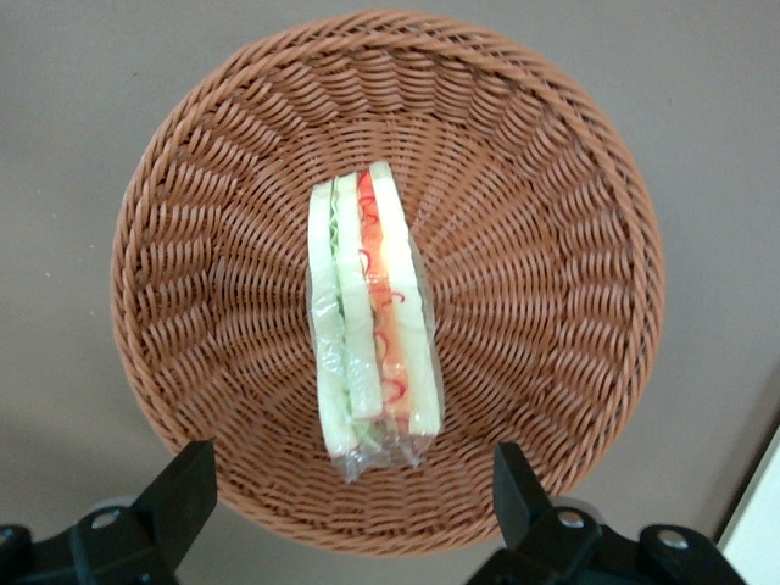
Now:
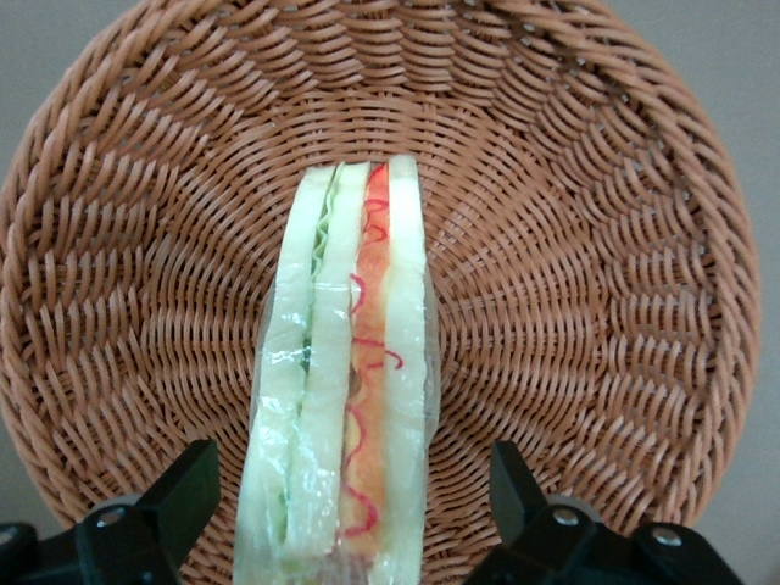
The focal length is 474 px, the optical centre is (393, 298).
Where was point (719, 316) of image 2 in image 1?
[627, 224]
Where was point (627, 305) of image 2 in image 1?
[569, 234]
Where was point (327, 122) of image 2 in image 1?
[319, 150]
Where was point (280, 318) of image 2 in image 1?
[319, 287]
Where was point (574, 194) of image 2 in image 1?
[512, 161]
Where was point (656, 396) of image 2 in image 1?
[604, 296]
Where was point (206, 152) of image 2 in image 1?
[237, 191]
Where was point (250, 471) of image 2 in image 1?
[322, 379]
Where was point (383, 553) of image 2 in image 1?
[414, 411]
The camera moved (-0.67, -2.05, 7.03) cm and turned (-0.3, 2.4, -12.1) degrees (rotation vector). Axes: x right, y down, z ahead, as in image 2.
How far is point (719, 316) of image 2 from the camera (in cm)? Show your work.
In image 1: (627, 224)
Lens distortion: small
Without the rotation = (627, 224) rotated by (0.3, -2.4, 12.1) degrees = (613, 271)
Shift in x = 613 − 719 = -106 px
Pixels from centre = 613 − 393 = 220 px
Depth = (focal length × move right − pixels from centre × move ahead) / shift = (474 × (-0.67) − 220 × 7.03) / (-106) = (-317.58 − 1546.6) / (-106) = -1864.18 / (-106) = 17.6 cm
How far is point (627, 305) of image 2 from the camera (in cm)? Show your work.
In image 1: (569, 234)
Lens distortion: small
Without the rotation = (569, 234) rotated by (0.3, -2.4, 12.1) degrees = (557, 268)
Shift in x = 557 − 627 = -70 px
Pixels from centre = 557 − 393 = 164 px
Depth = (focal length × move right − pixels from centre × move ahead) / shift = (474 × (-0.67) − 164 × 7.03) / (-70) = (-317.58 − 1152.92) / (-70) = -1470.5 / (-70) = 21.0 cm
